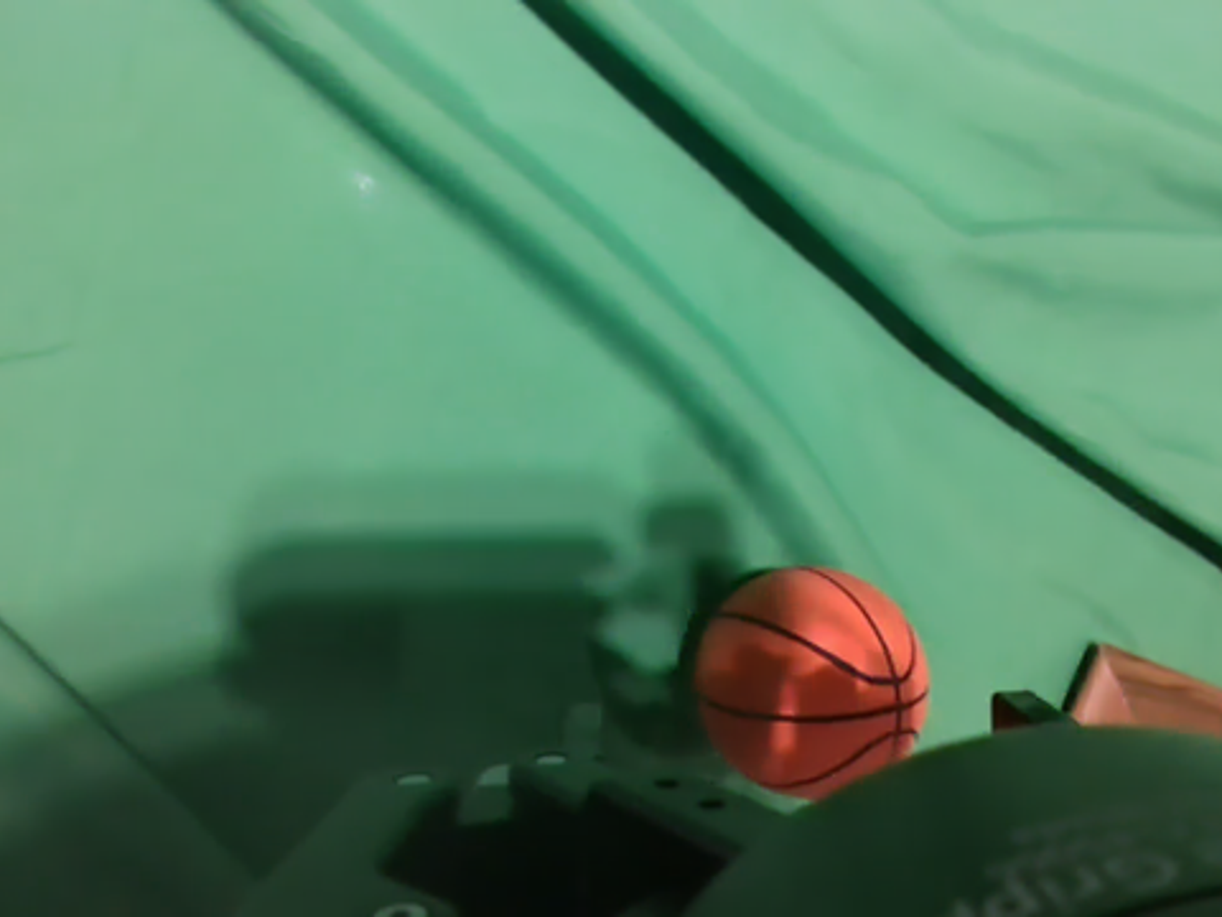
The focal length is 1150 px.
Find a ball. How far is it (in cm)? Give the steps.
Location: (810, 663)
Edges: (706, 729), (911, 626)
Span in the image = sqrt((911 - 706)^2 + (729 - 626)^2) = 229 px
Actual span ≈ 5.8 cm
Depth = focal length * actual span / span in the image = 1150 * 5.8 / 229 = 29.1 cm
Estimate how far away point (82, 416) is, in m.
0.28
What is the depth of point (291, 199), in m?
0.29
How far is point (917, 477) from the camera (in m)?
0.34
